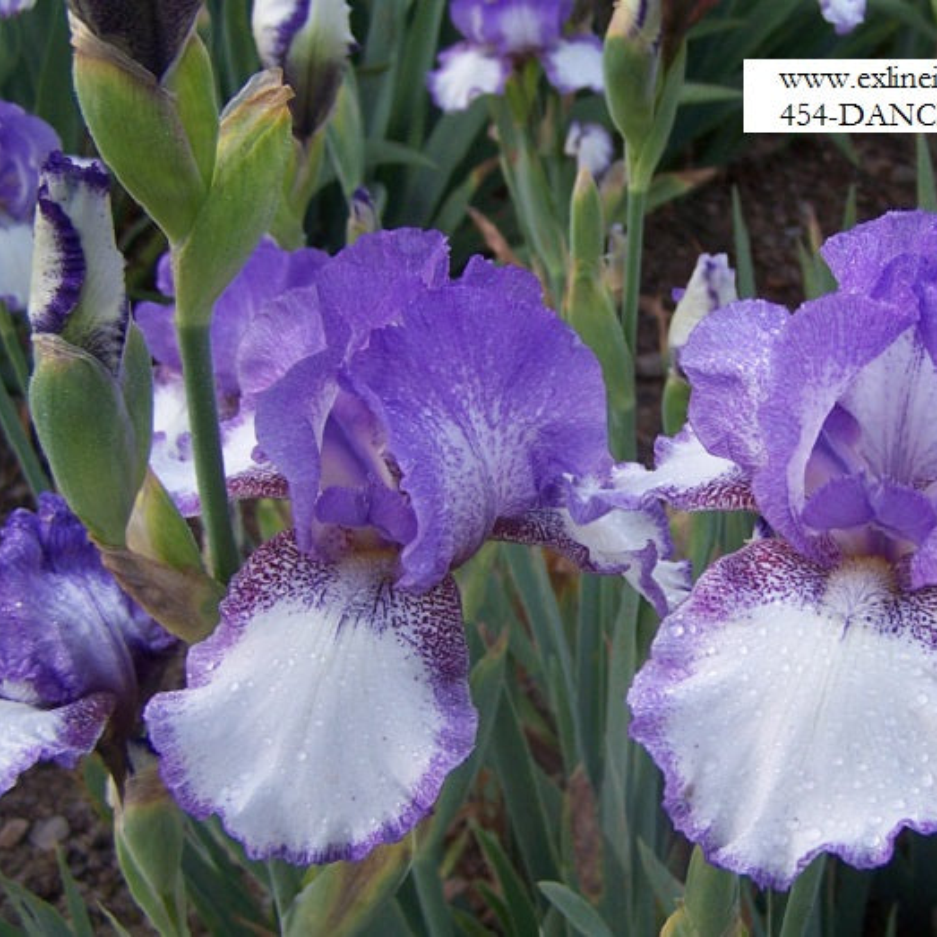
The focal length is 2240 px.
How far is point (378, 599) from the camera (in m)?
0.491
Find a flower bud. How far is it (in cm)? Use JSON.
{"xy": [86, 352], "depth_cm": 48.6}
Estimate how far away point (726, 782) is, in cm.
46.3
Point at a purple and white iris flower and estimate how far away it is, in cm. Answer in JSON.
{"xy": [889, 540], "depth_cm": 50.6}
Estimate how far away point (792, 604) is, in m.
0.490
